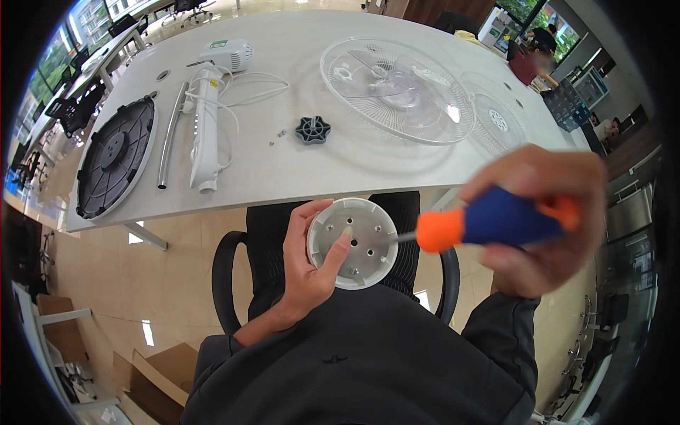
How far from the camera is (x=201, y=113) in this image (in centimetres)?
36.8

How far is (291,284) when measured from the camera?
0.238 m

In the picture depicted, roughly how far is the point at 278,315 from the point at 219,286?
0.863 feet

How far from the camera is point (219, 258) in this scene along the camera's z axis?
457 mm

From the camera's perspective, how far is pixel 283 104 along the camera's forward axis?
48.0 centimetres

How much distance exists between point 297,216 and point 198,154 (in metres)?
0.274

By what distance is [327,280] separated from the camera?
0.716 ft

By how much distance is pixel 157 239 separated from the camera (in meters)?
1.006

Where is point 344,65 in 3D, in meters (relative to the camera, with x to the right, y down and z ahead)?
(0.020, -0.416, 0.509)

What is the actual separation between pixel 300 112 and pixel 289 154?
12.6 cm

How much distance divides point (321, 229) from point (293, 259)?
0.047 m

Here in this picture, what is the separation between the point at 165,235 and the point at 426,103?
4.844 ft

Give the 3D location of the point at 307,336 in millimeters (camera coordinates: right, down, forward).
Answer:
(-44, 182, 284)

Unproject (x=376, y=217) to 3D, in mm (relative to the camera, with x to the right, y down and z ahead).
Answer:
(46, 4, 256)

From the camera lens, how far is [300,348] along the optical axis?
25.9cm

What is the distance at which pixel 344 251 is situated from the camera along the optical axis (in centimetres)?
23.6

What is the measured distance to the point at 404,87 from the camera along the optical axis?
50.4cm
